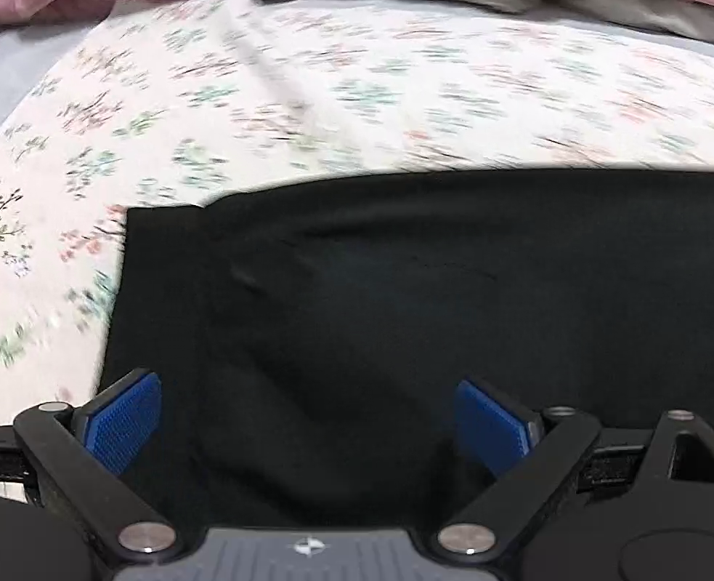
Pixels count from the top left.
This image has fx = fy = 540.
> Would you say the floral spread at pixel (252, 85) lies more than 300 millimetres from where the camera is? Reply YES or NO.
YES.
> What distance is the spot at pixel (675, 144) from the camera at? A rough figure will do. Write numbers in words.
Three hundred twenty-six millimetres.
